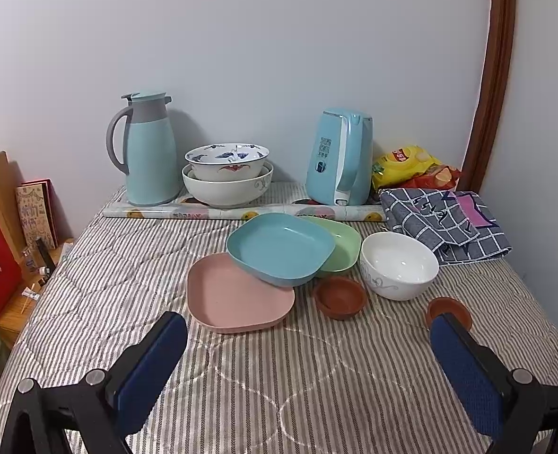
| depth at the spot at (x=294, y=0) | 51.2 cm |
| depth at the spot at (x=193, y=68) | 58.5 cm |
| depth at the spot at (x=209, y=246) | 49.8 cm |
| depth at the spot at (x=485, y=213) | 53.4 cm |
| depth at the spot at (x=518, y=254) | 55.6 cm |
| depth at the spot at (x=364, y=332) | 35.2 cm |
